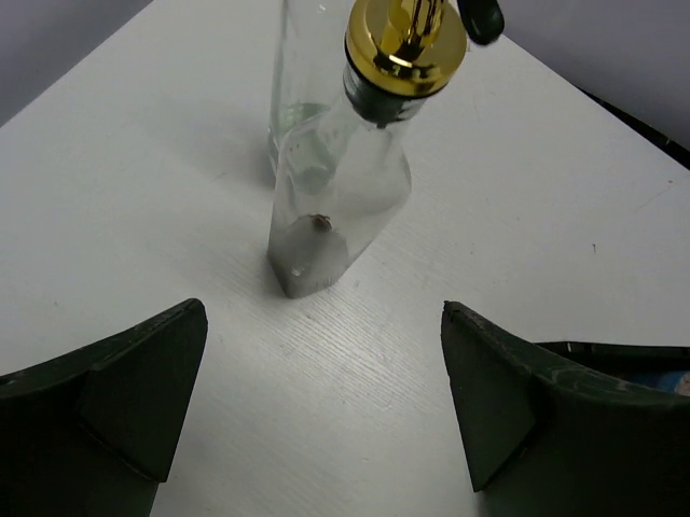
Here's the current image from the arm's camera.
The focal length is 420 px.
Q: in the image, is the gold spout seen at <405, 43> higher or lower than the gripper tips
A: higher
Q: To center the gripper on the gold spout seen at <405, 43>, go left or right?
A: right
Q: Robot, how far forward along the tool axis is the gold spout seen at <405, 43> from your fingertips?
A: 1.5 inches
